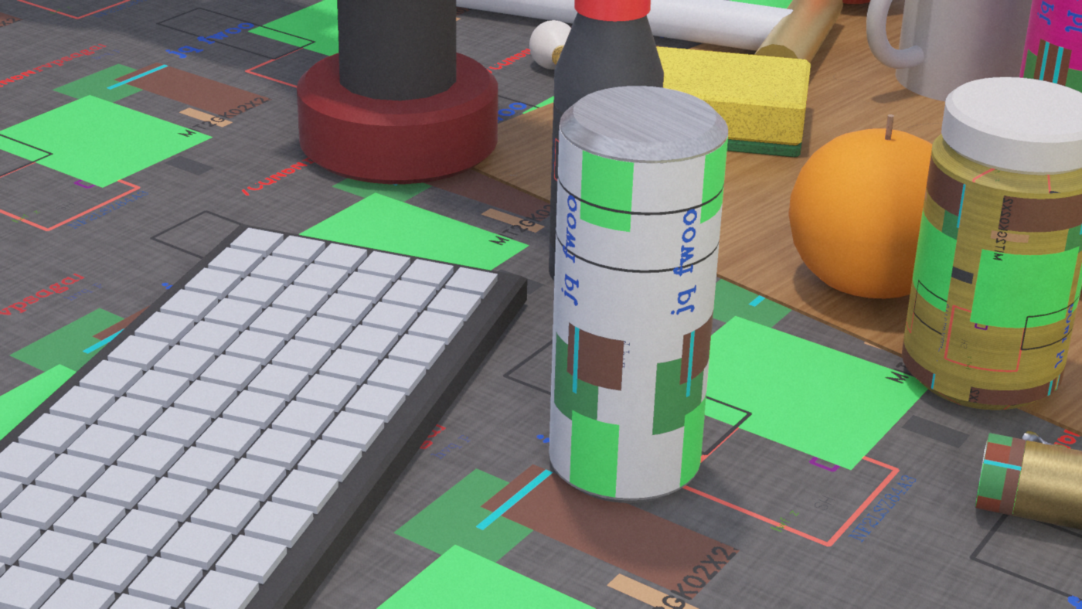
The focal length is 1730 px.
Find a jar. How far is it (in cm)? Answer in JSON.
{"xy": [998, 246], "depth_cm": 60.5}
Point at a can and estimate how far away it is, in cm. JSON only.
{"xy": [634, 290], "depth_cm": 54.5}
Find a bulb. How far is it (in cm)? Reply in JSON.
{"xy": [549, 42], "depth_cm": 91.5}
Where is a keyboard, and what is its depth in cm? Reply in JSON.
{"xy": [240, 426], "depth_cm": 59.5}
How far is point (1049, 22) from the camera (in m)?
0.773
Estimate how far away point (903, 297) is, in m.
0.718
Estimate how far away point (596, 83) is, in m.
0.672
